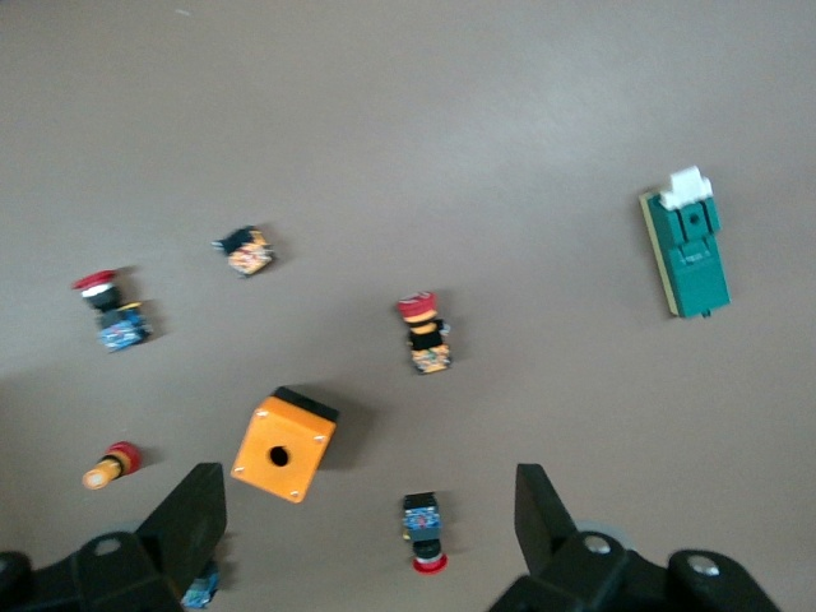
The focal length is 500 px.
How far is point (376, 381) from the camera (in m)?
0.513
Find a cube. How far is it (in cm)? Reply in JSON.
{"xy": [283, 445], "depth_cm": 46.3}
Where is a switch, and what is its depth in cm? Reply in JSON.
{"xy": [689, 249], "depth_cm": 44.1}
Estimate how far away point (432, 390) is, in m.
0.512
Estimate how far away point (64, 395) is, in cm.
53.5
